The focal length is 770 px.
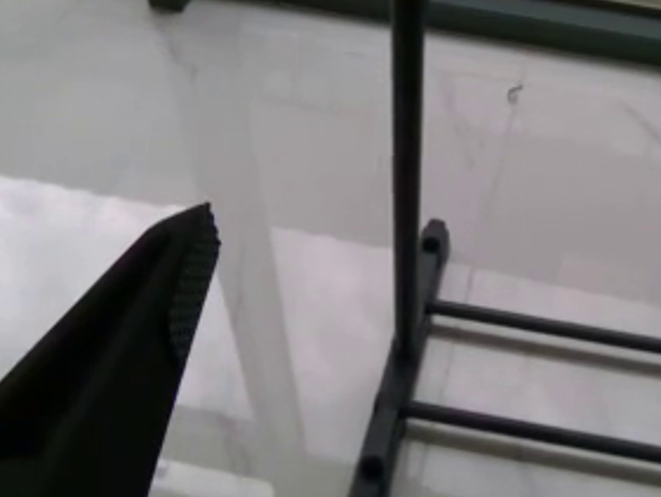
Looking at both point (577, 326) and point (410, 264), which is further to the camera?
point (577, 326)

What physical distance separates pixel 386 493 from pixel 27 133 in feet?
2.553

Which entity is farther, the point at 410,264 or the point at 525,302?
the point at 525,302

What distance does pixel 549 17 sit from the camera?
1287mm

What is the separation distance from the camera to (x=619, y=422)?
826 millimetres

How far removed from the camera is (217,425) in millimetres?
852

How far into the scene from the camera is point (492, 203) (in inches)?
41.86

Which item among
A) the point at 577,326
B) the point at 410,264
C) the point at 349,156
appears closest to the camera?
the point at 410,264

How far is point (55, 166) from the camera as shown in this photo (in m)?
1.143

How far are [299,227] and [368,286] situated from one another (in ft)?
0.448

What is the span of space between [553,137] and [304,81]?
0.414 metres

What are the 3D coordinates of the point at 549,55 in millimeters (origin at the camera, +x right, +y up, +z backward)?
(381, 337, -1302)

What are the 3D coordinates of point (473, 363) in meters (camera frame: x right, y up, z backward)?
(0.169, -0.137, -0.892)

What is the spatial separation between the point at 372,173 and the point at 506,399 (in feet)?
1.327

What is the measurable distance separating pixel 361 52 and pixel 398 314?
0.658m

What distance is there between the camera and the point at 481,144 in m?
1.150

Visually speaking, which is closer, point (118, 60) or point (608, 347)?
point (608, 347)

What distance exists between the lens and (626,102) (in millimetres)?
1205

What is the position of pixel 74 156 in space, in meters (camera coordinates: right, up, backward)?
(-0.362, 0.130, -1.158)

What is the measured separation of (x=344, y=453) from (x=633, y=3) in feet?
3.139

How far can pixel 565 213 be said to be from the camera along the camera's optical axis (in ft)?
3.434

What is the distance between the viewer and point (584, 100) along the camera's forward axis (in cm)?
121.3

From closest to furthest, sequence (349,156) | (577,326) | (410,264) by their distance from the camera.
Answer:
(410,264), (577,326), (349,156)
